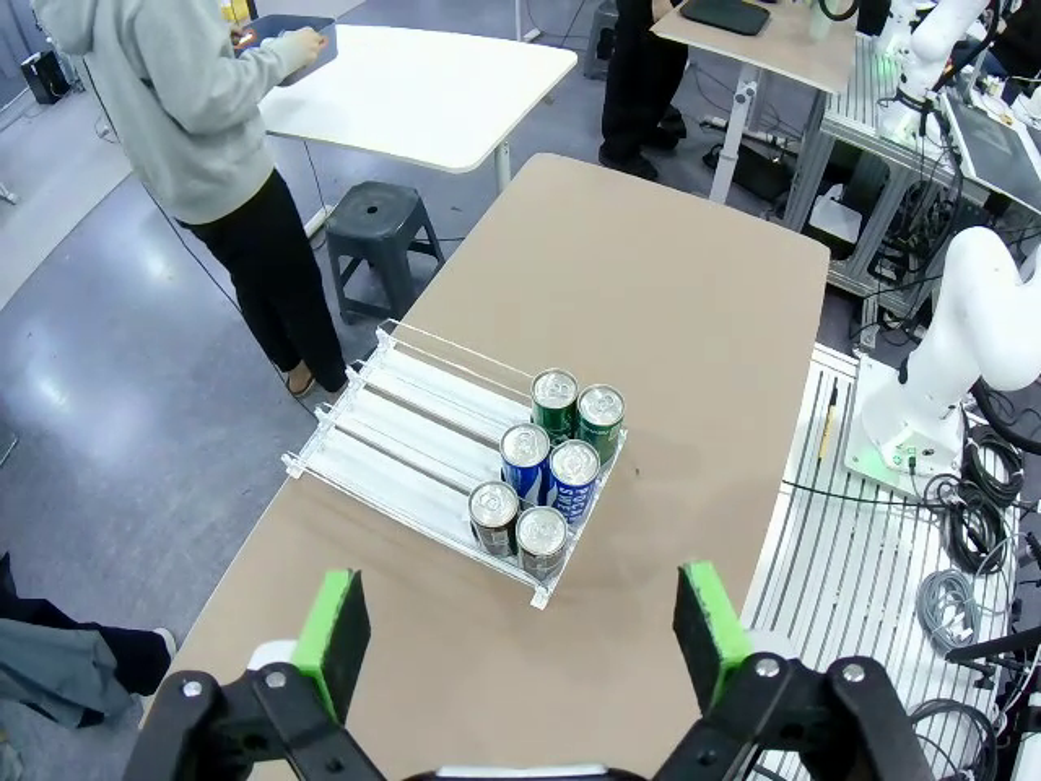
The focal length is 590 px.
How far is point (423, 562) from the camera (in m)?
0.68
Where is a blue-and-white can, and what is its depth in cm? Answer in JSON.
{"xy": [526, 443], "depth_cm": 60.3}
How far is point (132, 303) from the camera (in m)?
2.12
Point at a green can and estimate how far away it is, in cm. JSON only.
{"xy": [602, 405], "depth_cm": 62.4}
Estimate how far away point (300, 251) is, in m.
1.28
